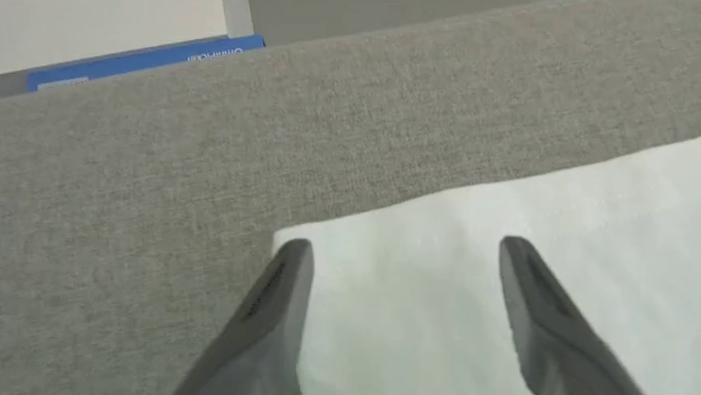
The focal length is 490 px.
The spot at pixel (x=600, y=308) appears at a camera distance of 0.13 meters.
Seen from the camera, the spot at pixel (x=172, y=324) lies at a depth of 0.14 meters.
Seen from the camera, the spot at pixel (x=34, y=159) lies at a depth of 0.16 meters.
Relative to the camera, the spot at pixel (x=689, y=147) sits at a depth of 0.14 meters.
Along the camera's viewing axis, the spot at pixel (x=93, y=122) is 0.17 meters out.
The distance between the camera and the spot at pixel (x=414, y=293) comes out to 0.13 meters.
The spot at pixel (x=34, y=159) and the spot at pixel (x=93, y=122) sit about 0.02 meters from each other.
